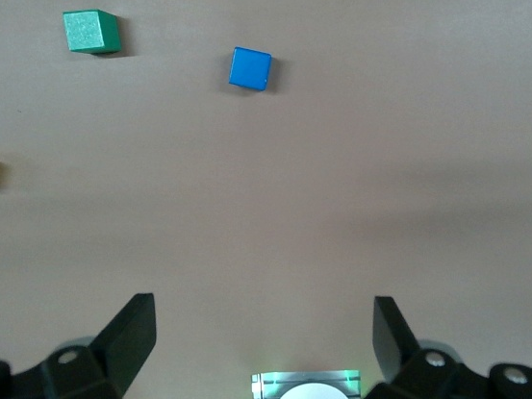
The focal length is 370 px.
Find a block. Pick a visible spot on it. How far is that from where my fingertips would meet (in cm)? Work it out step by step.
Where the fingertips would meet: pixel (268, 305), depth ≈ 16.4 cm
Block: pixel (92, 33), depth ≈ 48.7 cm
Forward = object depth - fingertip depth = 48.7 - 16.4 = 32.3 cm
Right of the fingertips ≈ -25.3 cm
Down from the fingertips ≈ -24.0 cm
Total distance = √(forward² + right² + down²) = √(32.3² + (-25.3)² + (-24.0)²) = 47.5 cm
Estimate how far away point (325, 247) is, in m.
0.611
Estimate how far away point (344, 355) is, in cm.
65.8
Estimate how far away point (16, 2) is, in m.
0.523
